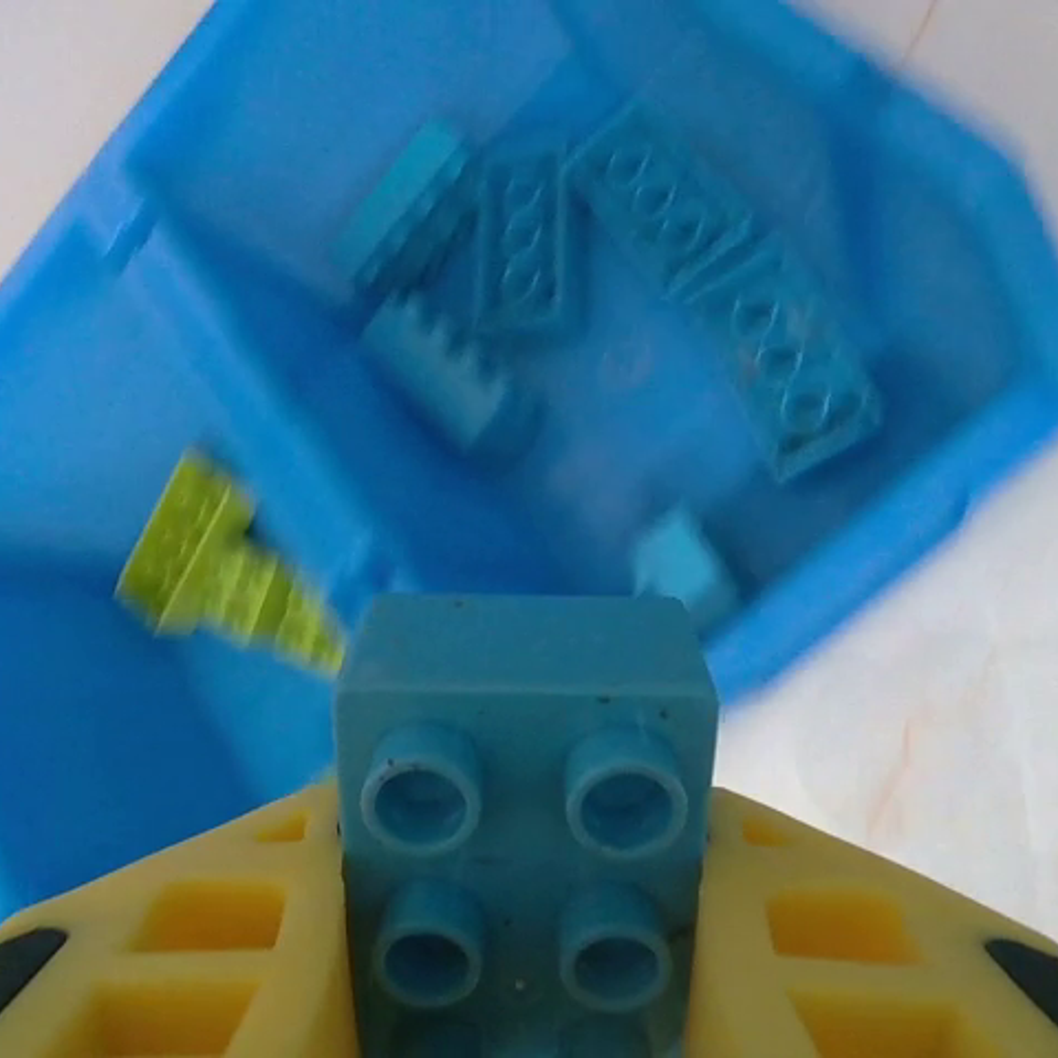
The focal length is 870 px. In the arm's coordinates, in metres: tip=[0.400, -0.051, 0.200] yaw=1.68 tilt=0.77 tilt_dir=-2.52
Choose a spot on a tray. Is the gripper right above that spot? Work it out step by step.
Tray: at (1008, 265)
Spot straight below the gripper: (785, 742)
Error right in the picture ≈ 0.061 m
Error up in the picture ≈ 0.095 m
Picture right, in the arm's axes = (cos(yaw), sin(yaw)) = (cos(1.68), sin(1.68)) = (-0.109, 0.994)
Picture up, in the arm's axes = (-sin(yaw), cos(yaw)) = (-0.994, -0.109)
Move = error right × picture right + error up × picture up = 0.061 × (-0.109, 0.994) + 0.095 × (-0.994, -0.109) = (-0.101, 0.050) m
New position = tip + move = (0.400, -0.051) + (-0.101, 0.050) = (0.299, -0.001) m
Distance to move = √((-0.101)² + 0.050²) = 0.113 m
Lined up (within 0.02 m)? 0.113 ≥ 0.02, so no
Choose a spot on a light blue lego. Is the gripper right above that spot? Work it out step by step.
Light blue lego: at (527, 761)
Spot straight below the gripper: (785, 742)
Error right in the picture ≈ 0.013 m (measured parallel to the ground, though from here the point appears left of the landing spot)
Error up in the picture ≈ 0.011 m (measured parallel to the ground, though from here the point appears below the landing spot)
Picture right, in the arm's axes = (cos(yaw), sin(yaw)) = (cos(1.68), sin(1.68)) = (-0.109, 0.994)
Picture up, in the arm's axes = (-sin(yaw), cos(yaw)) = (-0.994, -0.109)
Move = error right × picture right + error up × picture up = 0.013 × (-0.109, 0.994) + 0.011 × (-0.994, -0.109) = (-0.012, 0.012) m
New position = tip + move = (0.400, -0.051) + (-0.012, 0.012) = (0.388, -0.039) m
Distance to move = √((-0.012)² + 0.012²) = 0.017 m
Lined up (within 0.02 m)? 0.017 < 0.02, so yes
